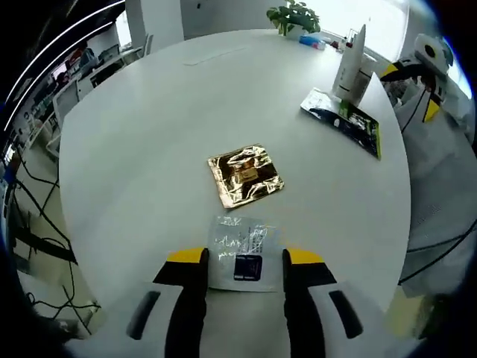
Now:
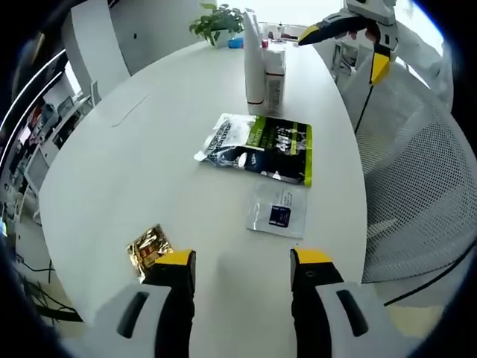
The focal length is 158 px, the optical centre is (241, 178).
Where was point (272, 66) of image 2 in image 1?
[365, 67]
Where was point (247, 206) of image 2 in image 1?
[343, 155]
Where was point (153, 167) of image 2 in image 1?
[252, 101]
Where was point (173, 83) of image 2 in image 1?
[254, 51]
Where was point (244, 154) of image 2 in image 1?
[338, 119]
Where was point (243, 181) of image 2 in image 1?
[339, 137]
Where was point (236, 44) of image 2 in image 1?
[309, 41]
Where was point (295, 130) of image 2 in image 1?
[369, 120]
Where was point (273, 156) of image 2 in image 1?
[357, 130]
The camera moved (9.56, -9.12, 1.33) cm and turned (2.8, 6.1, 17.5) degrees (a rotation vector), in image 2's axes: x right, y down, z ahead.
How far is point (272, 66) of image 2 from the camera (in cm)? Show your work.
Match in image 1: (365, 67)
Lens distortion: too large to triangulate
Estimated depth ≈ 18.3 cm
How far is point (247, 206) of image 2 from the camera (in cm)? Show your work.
Match in image 1: (343, 155)
Lens distortion: too large to triangulate
Estimated depth ≈ 17.9 cm
